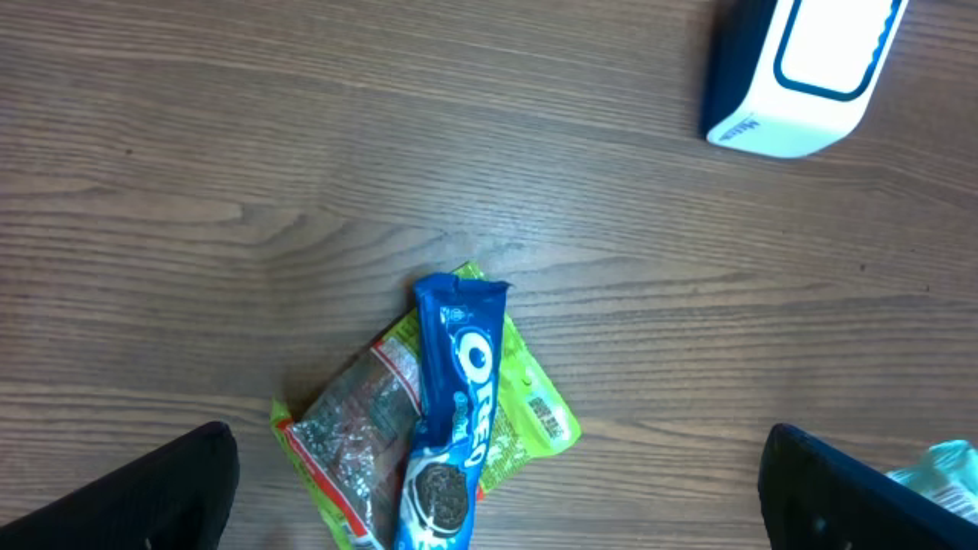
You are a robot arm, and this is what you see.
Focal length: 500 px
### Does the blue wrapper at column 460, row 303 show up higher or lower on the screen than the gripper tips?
The blue wrapper at column 460, row 303 is higher in the photo.

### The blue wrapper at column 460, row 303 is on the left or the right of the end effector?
Should be left.

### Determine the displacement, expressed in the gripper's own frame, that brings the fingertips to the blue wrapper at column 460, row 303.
Go 0.018 m left, 0.068 m down and 0.181 m forward.

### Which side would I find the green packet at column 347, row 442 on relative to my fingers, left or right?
Left, no doubt.

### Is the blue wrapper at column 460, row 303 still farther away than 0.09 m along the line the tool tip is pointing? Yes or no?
Yes

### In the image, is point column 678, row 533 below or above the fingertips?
Point column 678, row 533 appears below the fingertips in the image.

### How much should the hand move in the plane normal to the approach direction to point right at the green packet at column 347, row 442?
The alignment correction needed for the green packet at column 347, row 442 in gripper coordinates is 0.085 m left and 0.145 m down.

